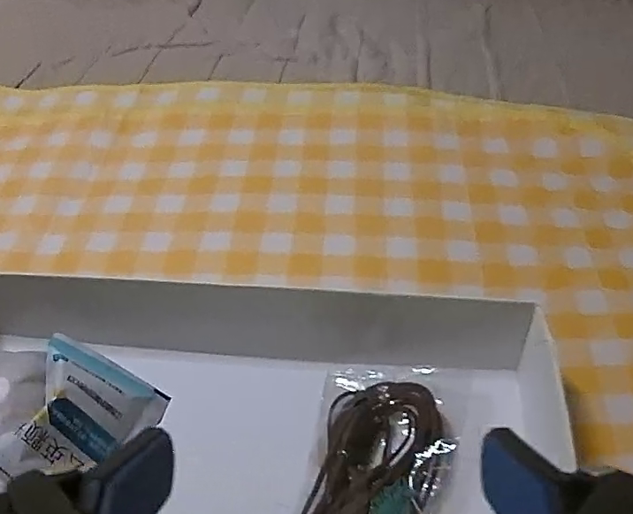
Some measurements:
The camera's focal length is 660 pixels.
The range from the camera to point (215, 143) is 50 centimeters.
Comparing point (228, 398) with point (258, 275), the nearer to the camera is point (228, 398).
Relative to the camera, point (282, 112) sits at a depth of 52 centimeters.
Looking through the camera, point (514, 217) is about 44 centimeters away.
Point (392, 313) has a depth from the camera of 32 centimeters.
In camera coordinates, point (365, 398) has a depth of 31 centimeters.
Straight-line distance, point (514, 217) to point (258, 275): 18 centimeters.
